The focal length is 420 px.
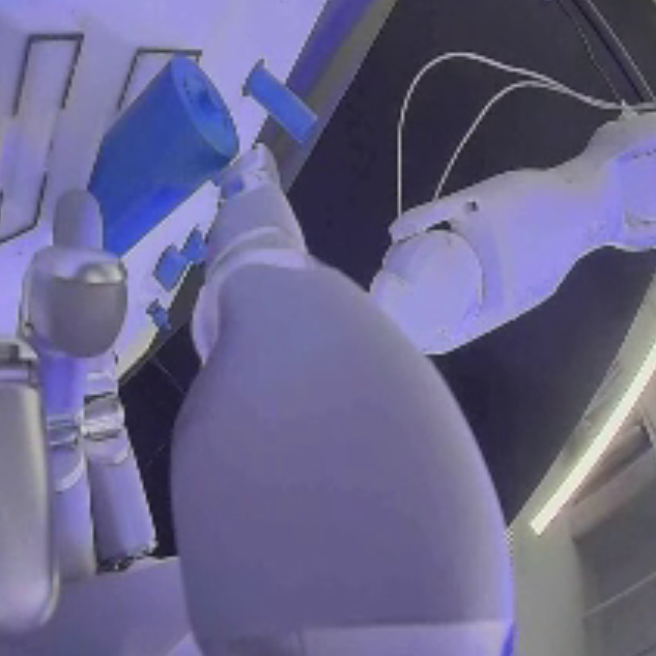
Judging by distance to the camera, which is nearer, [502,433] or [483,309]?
[483,309]

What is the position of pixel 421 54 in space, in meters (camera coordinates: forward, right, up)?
(0.680, 0.181, 0.361)

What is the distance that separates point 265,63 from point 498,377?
96.7 cm

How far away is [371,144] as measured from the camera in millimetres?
757

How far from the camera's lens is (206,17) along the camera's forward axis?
15.3 centimetres

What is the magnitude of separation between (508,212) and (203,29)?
0.327 m

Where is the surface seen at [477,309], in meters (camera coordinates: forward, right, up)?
(0.398, 0.140, 0.013)

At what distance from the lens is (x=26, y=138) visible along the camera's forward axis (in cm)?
9.2

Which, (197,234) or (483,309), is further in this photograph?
(483,309)

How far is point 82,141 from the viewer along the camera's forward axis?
11.8 cm

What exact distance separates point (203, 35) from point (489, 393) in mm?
1060

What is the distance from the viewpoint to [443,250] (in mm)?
373

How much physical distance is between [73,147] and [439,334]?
332 millimetres

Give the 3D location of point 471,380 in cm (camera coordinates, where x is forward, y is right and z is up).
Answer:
(108.0, 36.6, -10.4)

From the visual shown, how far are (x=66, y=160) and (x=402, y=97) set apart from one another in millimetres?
698

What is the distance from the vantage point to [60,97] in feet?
0.313

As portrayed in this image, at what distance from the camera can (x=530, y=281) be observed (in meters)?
0.402

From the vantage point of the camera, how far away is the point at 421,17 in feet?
2.150

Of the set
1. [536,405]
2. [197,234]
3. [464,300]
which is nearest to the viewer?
[197,234]

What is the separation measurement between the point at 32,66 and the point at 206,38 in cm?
9.8

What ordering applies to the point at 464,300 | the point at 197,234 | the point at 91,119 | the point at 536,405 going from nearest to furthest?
the point at 91,119
the point at 197,234
the point at 464,300
the point at 536,405

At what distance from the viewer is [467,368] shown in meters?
1.070

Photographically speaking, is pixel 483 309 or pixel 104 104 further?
pixel 483 309
